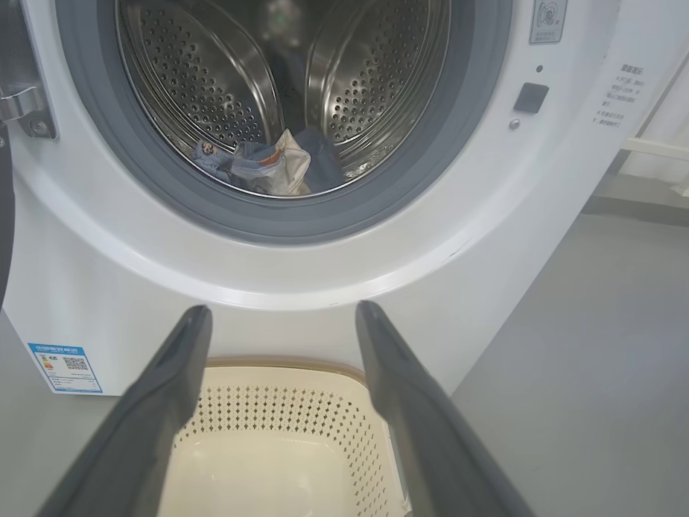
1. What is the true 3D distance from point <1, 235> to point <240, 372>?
280 millimeters
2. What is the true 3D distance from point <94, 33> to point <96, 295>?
241 millimeters
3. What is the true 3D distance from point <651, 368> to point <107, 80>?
980 millimeters
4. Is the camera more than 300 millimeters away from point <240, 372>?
yes
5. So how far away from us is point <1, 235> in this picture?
216 millimeters
